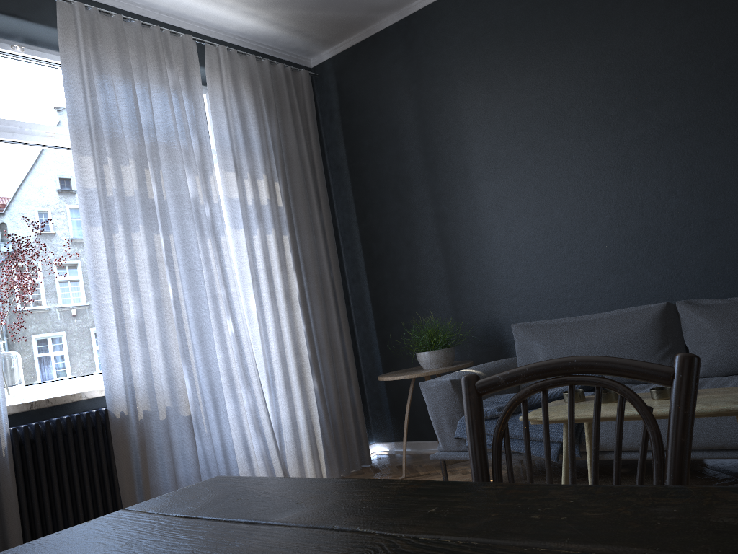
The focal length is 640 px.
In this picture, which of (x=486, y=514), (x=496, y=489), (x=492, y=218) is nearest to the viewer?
(x=486, y=514)

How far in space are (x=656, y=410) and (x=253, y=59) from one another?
3.32 m

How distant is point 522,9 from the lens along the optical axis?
12.5 feet

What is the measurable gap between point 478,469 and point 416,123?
3.71 meters

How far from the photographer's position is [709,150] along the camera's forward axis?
323 cm

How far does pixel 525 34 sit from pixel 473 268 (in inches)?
56.7

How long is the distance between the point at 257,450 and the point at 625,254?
233cm

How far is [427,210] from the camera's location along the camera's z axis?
4.31 meters

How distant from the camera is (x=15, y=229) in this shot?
3.21m

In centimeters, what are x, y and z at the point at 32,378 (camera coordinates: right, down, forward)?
(-166, 45, 315)

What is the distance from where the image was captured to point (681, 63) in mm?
3295

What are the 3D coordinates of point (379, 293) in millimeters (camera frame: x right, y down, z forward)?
(75, 48, 4601)

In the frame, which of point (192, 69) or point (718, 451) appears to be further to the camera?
point (192, 69)

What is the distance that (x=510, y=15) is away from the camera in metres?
3.86

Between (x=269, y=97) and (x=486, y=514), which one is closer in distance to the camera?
(x=486, y=514)

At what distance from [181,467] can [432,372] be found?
1.44m

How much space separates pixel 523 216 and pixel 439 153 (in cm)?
74

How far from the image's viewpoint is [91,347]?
3408 mm

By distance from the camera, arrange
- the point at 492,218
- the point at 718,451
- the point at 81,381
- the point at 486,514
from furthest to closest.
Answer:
the point at 492,218 > the point at 81,381 > the point at 718,451 > the point at 486,514

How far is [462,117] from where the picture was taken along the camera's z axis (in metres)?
4.11

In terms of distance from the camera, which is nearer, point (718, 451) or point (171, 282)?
point (718, 451)

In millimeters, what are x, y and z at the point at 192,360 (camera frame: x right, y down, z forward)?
(-929, 384, 3357)

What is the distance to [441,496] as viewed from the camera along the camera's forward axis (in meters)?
0.64
